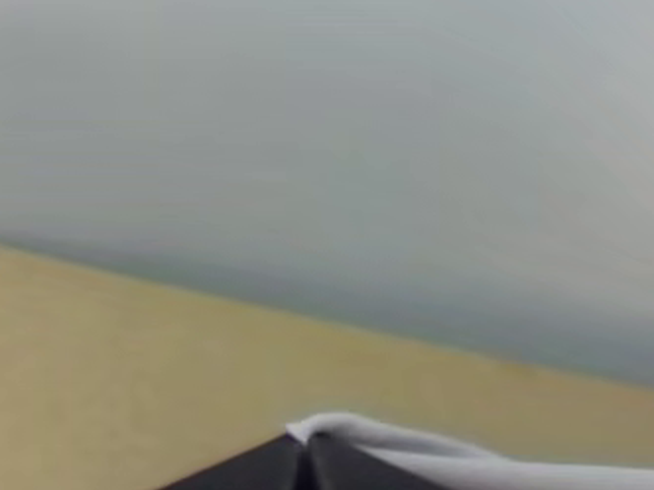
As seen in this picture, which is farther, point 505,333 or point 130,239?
point 505,333

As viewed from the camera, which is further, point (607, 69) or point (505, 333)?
point (505, 333)

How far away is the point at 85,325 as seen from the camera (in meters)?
0.477

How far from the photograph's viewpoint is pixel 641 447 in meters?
0.569

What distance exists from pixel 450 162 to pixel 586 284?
7.87 inches

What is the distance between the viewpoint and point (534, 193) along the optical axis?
1.782 feet

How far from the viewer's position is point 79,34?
427 mm

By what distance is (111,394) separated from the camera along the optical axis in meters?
0.440

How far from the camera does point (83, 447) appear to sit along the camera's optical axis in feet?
1.315

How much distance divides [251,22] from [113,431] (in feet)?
0.941

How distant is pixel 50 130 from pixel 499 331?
43.6 centimetres

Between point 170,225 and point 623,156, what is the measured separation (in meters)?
0.376

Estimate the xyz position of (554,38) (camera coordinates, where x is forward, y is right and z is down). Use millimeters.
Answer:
(461, 166, -151)

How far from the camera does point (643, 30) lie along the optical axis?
458 millimetres

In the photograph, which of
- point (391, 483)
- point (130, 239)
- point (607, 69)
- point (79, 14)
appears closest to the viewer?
point (391, 483)

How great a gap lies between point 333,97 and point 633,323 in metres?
0.398

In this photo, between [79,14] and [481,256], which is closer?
[79,14]

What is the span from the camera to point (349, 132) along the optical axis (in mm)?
497

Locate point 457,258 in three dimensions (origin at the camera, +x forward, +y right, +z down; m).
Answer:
(0.576, 0.112, 0.011)

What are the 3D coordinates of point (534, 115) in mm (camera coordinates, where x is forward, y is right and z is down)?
(500, 160, -100)

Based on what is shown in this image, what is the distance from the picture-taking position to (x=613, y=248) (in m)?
0.587

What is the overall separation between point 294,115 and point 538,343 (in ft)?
1.120

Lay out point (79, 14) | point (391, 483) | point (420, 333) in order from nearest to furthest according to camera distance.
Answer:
point (391, 483), point (79, 14), point (420, 333)
